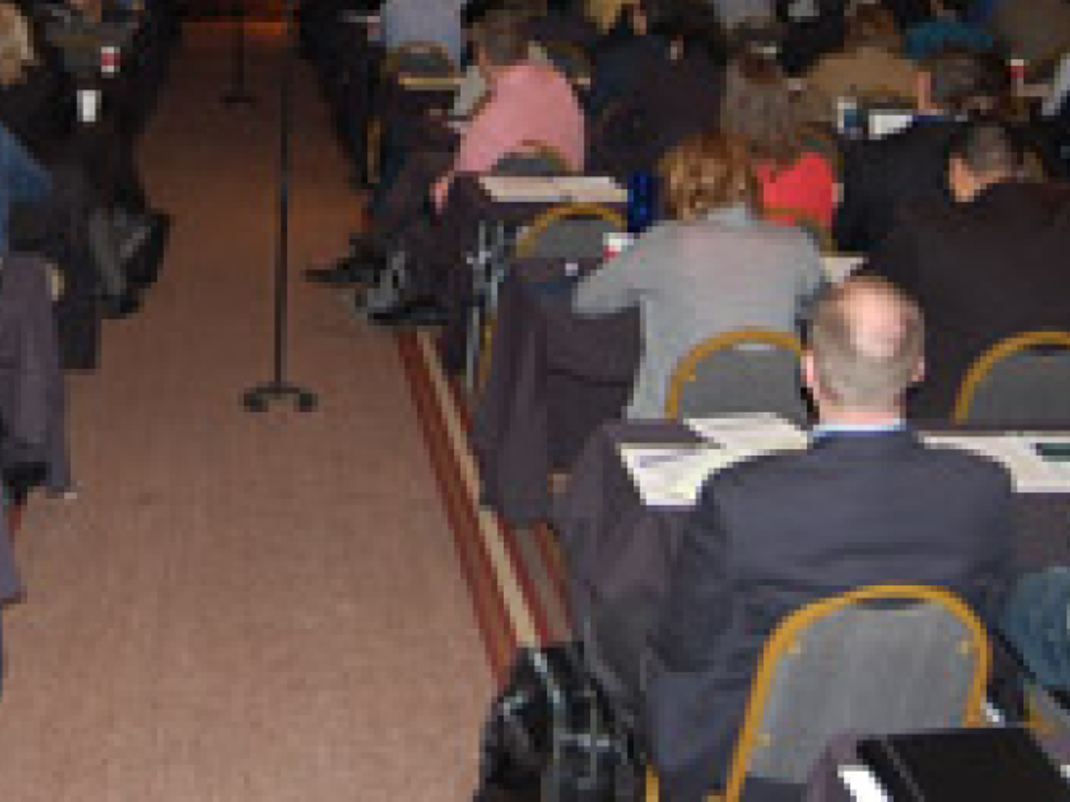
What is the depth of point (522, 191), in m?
7.006
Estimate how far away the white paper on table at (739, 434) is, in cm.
435.7
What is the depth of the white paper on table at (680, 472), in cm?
414.1
